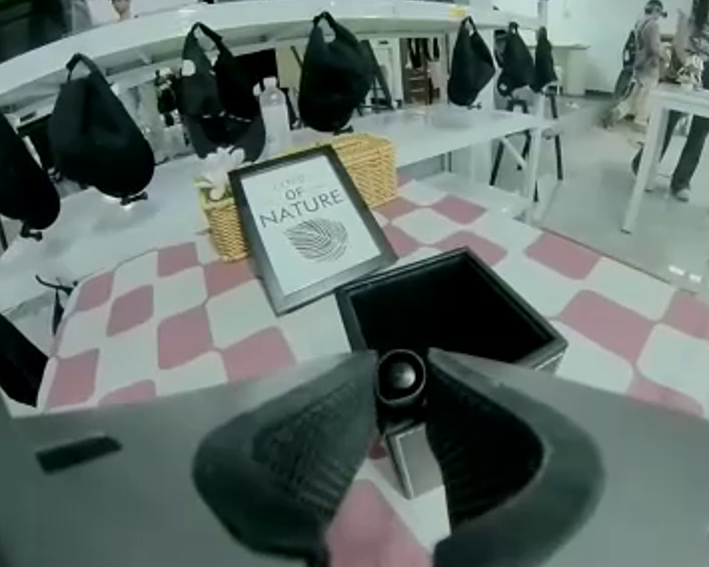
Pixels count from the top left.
Is point (370, 318) less than 30 cm away from where the picture was taken? (Y/N)
Answer: Y
How far does the camera sit from point (584, 54)? Round it.
Answer: 244 cm
Looking at this photo, what's the depth of point (302, 180)? Round it.
Answer: 38 cm
Checking: how far is point (598, 84) from point (316, 160)? Round it.
Answer: 456 cm
Depth reading at point (316, 160)? Round it.
Answer: 39 cm
If you measured from the camera, would point (342, 114) or point (430, 126) be closer?
Answer: point (342, 114)
